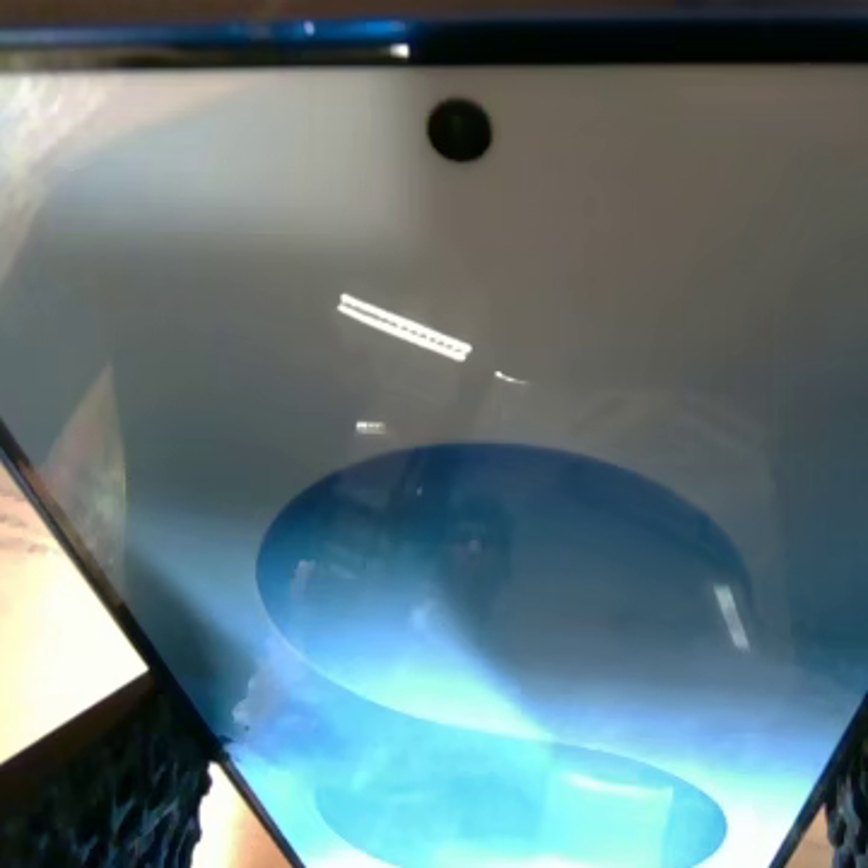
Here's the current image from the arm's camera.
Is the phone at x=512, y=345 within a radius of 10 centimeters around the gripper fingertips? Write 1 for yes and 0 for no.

1

